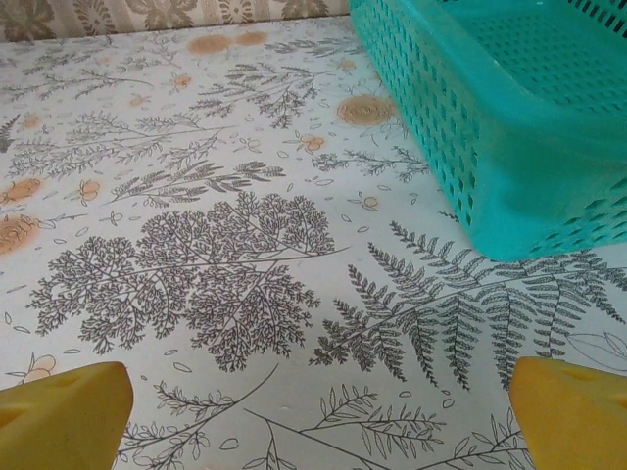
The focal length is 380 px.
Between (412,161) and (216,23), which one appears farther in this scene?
(216,23)

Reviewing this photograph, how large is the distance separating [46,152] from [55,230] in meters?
0.083

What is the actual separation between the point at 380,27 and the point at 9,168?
0.270m

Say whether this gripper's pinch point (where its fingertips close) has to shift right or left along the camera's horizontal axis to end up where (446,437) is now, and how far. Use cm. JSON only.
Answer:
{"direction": "right", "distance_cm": 4.8}

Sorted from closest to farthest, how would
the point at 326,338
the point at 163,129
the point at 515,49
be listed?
the point at 326,338 < the point at 163,129 < the point at 515,49

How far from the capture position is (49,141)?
273 mm

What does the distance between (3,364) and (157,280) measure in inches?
2.86

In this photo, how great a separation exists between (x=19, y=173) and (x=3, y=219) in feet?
0.138

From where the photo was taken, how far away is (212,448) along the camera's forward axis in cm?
14.5

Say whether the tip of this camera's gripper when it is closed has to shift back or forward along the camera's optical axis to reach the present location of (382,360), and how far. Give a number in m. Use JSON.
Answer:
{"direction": "forward", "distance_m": 0.071}

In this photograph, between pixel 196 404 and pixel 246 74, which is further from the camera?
pixel 246 74

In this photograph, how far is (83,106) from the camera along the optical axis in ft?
0.986

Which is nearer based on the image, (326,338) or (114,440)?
(114,440)

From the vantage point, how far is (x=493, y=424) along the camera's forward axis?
14.7 cm

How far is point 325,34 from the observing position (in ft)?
1.199

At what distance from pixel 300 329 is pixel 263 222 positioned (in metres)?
0.069

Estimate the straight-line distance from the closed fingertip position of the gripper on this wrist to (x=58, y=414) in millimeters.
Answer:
54

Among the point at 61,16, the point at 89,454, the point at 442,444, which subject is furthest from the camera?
the point at 61,16

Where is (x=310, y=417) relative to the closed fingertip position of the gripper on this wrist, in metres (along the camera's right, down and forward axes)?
(-0.004, 0.037, 0.058)

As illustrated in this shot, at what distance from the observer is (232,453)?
0.144 m

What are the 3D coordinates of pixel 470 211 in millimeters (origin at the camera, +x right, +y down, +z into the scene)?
(73, -11, 181)

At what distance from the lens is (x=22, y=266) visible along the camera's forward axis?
203mm

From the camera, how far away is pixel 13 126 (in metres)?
0.286

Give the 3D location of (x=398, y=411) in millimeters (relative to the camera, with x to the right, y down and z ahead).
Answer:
(33, 70, 151)

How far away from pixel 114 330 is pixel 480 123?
0.180 metres

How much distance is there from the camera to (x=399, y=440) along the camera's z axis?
0.144 metres

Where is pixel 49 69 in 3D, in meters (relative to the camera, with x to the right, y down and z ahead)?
(-0.241, -0.150, 0.342)
